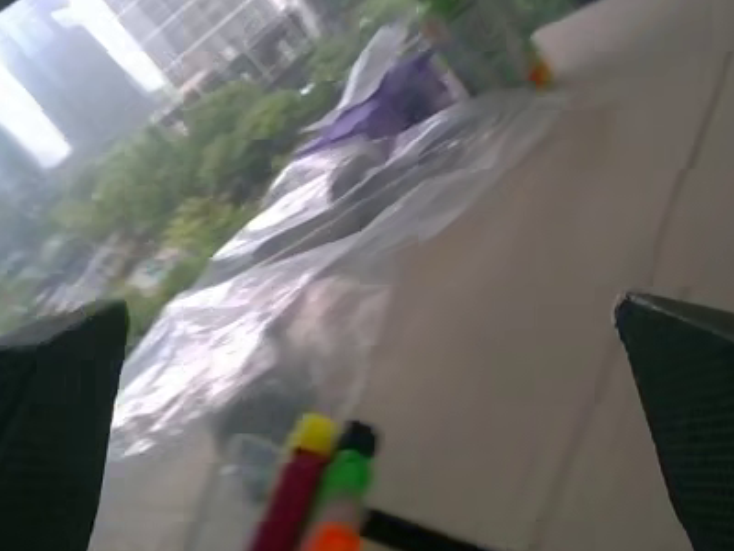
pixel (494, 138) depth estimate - 45.9 centimeters.
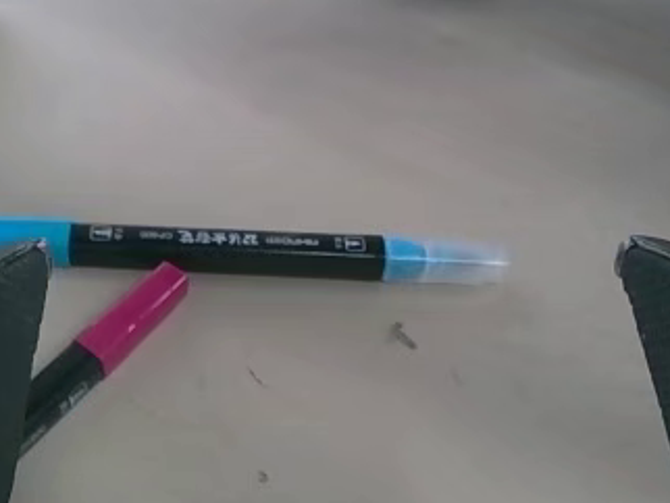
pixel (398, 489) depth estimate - 17.5 centimeters.
